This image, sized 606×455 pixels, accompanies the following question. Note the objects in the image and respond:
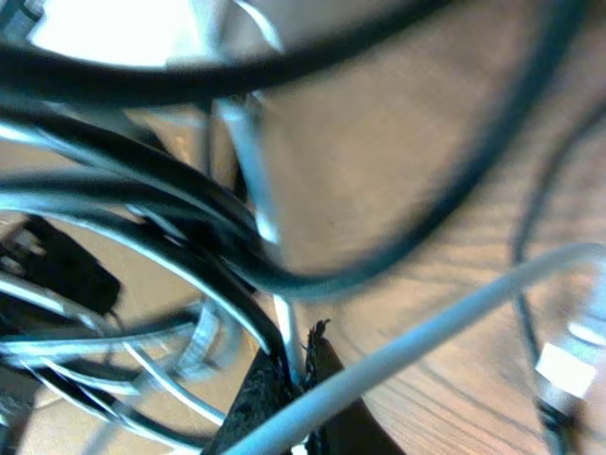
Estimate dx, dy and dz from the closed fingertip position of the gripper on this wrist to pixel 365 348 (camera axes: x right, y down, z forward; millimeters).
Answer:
(57, 68, 256)

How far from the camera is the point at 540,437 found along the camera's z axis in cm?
19.3

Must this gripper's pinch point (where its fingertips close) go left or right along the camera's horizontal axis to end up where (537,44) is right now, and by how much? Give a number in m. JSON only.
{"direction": "right", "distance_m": 0.081}

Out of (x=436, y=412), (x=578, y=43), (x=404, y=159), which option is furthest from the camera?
(x=436, y=412)

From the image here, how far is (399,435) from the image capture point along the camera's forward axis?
0.342m

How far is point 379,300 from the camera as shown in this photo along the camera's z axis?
29.7 centimetres

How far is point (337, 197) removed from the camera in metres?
0.307

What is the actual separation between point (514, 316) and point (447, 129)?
8.8cm

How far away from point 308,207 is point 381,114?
0.498ft

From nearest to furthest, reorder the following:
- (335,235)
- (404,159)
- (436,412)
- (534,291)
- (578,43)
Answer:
(578,43)
(534,291)
(404,159)
(436,412)
(335,235)

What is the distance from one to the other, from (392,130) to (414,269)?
0.269 feet

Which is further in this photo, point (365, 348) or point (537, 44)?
point (365, 348)

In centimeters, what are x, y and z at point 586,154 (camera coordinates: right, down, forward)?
(9.1, -2.3, 13.4)

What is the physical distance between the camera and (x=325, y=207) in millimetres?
333

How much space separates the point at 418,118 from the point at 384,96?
2.8 centimetres

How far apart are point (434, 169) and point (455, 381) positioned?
0.417 ft

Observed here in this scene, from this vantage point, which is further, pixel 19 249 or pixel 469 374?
pixel 469 374

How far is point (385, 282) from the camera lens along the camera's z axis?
28.1cm

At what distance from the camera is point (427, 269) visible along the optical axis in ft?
0.762

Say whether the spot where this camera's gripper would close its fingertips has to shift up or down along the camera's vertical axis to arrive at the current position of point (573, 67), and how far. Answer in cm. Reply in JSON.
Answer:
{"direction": "up", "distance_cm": 8.4}

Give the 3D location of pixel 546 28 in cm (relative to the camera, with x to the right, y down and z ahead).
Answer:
(7.7, -6.3, 13.2)

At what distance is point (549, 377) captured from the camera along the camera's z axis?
0.177 m

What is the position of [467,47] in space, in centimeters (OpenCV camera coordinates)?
(6.4, -7.0, 16.1)

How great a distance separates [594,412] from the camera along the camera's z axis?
0.162 m

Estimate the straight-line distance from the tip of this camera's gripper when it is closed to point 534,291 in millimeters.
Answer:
124

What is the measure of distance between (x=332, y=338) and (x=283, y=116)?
0.731ft
